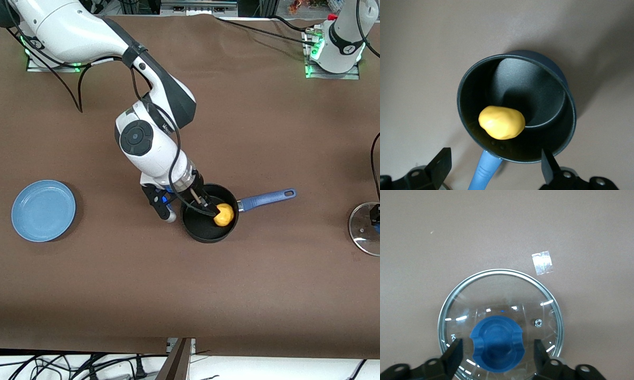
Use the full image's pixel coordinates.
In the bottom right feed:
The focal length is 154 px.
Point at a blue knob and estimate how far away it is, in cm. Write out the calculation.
Position in the image: (497, 334)
Endpoints: (494, 315), (500, 372)
Size in the image = √((500 − 494)² + (372 − 315)²) = 57 px
True size ≈ 5.6 cm
Depth = focal length × true size ÷ size in the image = 154 × 5.6 ÷ 57 = 15.1 cm
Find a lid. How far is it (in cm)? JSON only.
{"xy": [499, 283], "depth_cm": 20.5}
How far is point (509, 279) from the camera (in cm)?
20.5
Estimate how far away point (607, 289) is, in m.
0.20
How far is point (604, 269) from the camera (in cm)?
20.5
